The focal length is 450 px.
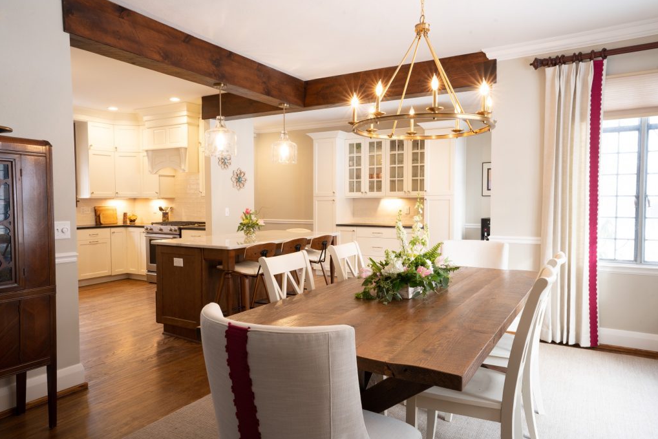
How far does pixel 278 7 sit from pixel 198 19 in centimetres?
66

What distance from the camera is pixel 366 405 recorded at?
168cm

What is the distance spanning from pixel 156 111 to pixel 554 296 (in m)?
5.57

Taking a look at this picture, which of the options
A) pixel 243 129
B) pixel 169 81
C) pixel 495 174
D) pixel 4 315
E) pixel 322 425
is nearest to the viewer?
pixel 322 425

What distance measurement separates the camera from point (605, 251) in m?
3.96

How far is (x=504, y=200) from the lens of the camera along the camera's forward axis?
13.3 feet

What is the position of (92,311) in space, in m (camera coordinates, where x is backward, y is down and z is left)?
(-4.96, 1.02, 2.64)

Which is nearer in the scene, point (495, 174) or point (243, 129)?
point (495, 174)

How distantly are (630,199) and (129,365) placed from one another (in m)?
4.33

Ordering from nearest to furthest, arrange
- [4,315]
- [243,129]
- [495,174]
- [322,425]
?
[322,425] < [4,315] < [495,174] < [243,129]

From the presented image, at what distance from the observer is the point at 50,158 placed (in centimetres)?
244

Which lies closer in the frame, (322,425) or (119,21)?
(322,425)

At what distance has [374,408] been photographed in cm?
168

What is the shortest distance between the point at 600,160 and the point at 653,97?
0.62 meters

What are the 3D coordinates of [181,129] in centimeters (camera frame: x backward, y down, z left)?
(-617, -125, 205)

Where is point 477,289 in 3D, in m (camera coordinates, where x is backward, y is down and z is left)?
(-2.40, 0.38, -0.80)

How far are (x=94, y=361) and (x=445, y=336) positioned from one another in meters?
2.96

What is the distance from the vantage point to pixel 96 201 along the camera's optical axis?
22.6 ft

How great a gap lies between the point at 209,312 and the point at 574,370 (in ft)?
9.95

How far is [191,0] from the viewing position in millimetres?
2990

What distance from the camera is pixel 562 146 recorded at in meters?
3.74

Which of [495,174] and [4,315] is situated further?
[495,174]

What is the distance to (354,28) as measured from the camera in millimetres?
3434
